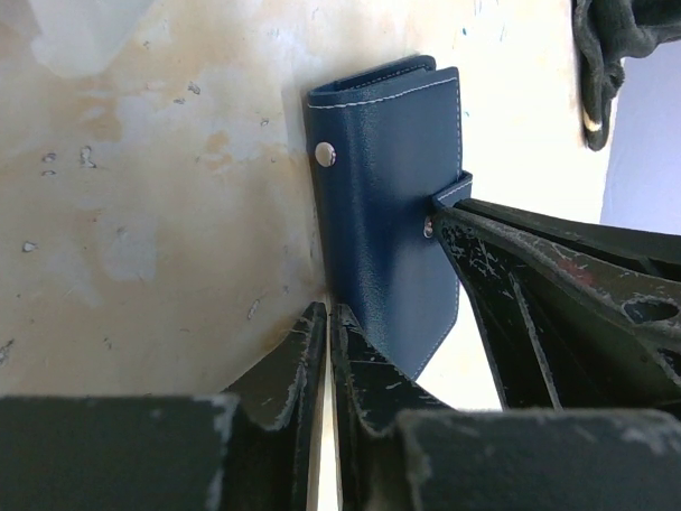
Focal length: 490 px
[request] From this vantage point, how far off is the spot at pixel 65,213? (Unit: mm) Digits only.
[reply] 87
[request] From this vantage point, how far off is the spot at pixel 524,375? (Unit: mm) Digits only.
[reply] 144
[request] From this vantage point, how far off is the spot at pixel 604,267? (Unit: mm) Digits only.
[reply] 114
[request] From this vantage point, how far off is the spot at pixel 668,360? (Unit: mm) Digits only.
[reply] 92
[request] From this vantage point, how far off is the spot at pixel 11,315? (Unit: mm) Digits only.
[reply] 82
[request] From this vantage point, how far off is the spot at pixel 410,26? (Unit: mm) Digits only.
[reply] 169
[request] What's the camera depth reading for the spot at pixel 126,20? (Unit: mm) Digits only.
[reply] 89
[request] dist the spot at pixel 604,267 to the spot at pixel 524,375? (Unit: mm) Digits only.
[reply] 45
